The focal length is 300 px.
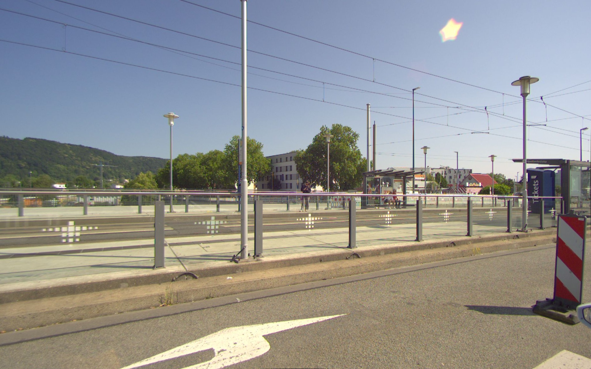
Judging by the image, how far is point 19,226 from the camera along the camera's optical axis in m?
9.27

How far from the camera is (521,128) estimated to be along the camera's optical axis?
364 inches

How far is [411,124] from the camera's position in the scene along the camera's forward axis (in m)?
32.9

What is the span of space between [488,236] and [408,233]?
7.53ft

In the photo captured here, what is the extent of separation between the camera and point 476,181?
7315 cm

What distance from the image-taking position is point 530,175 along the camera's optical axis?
10.3 m

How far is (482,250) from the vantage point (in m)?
7.29

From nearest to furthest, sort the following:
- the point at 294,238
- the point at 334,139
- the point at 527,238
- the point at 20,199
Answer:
the point at 294,238 → the point at 527,238 → the point at 20,199 → the point at 334,139

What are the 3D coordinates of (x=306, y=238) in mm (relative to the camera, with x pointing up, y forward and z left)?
(-1091, 6693, -196)

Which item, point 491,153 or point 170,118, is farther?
point 491,153

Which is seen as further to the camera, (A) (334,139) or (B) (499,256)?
(A) (334,139)

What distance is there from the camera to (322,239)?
663 centimetres

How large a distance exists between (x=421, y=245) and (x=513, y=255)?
2273 millimetres

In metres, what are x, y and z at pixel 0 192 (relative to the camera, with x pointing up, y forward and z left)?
(-0.06, 3.40, 3.33)

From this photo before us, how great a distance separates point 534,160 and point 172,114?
1586 centimetres

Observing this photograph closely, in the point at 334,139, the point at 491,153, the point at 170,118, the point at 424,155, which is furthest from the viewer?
the point at 334,139

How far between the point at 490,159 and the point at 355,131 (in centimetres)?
5295

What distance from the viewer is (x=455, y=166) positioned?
54.2 metres

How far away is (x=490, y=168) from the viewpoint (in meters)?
27.5

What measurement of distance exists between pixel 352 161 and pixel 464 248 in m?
68.0

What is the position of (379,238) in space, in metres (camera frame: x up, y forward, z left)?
(-1.11, 6.70, -1.82)

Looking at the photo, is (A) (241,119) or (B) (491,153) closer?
(A) (241,119)

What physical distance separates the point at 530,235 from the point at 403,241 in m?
5.06
